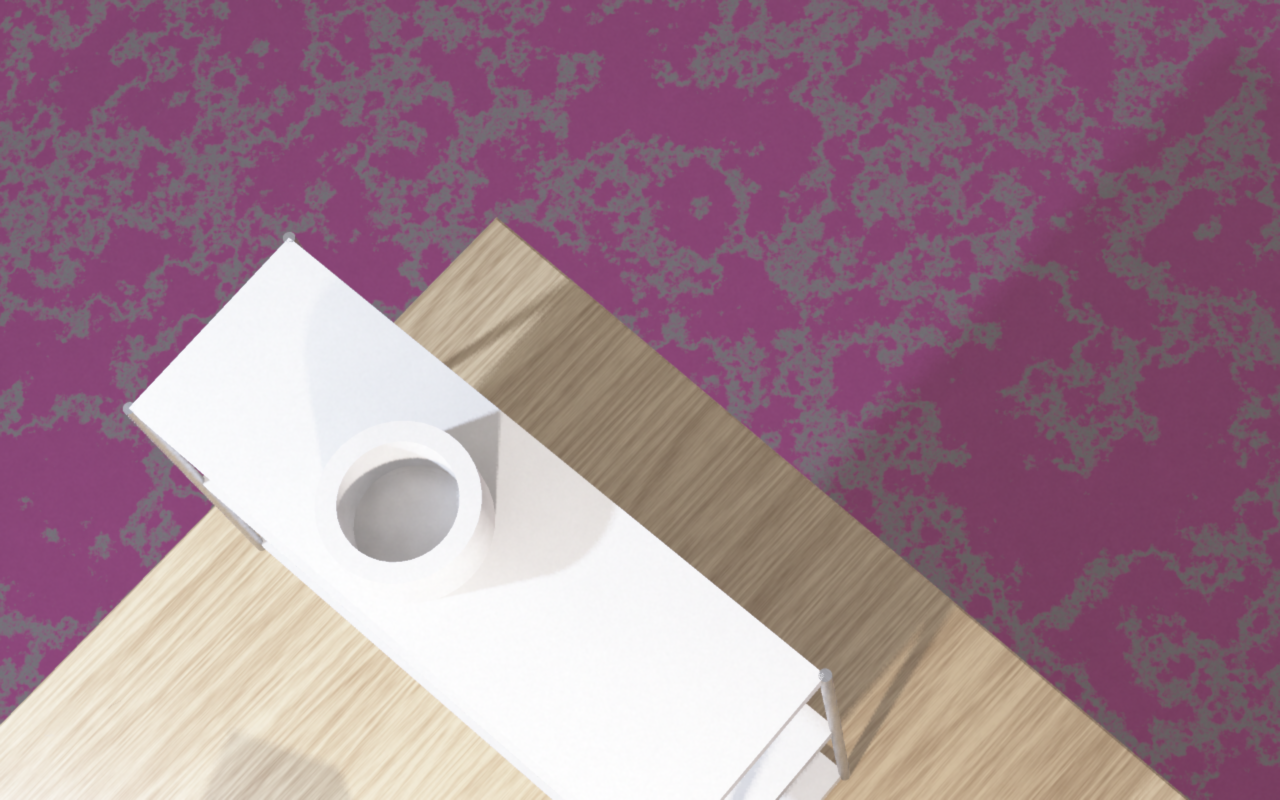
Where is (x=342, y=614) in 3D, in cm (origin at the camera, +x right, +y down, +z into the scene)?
(-22.3, 16.1, 183.8)

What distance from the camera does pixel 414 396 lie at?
5.080ft

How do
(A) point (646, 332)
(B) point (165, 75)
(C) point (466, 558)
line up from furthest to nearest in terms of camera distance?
1. (B) point (165, 75)
2. (A) point (646, 332)
3. (C) point (466, 558)

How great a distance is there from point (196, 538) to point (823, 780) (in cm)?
51.7

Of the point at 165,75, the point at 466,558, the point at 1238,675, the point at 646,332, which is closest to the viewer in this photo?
the point at 466,558

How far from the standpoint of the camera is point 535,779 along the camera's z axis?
1781 mm

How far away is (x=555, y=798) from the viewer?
1774 mm

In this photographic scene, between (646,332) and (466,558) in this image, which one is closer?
(466,558)

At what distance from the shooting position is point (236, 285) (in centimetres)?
298.7

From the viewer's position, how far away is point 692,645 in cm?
147.5

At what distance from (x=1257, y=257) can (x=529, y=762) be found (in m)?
1.514

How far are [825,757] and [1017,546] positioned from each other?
105.5cm

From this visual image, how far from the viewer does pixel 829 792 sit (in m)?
1.765

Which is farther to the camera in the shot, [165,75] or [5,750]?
[165,75]

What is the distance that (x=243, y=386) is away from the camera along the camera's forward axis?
1.564 meters

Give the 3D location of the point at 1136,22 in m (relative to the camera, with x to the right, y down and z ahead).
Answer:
(0.601, -0.457, 2.964)

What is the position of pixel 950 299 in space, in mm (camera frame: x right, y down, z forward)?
(364, -118, 2876)

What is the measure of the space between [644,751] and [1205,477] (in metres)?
1.465

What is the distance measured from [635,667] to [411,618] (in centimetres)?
14.2

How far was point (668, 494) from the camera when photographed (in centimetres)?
185.3

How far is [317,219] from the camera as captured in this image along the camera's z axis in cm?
300.4

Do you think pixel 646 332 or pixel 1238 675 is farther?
pixel 646 332

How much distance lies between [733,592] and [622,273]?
1154mm
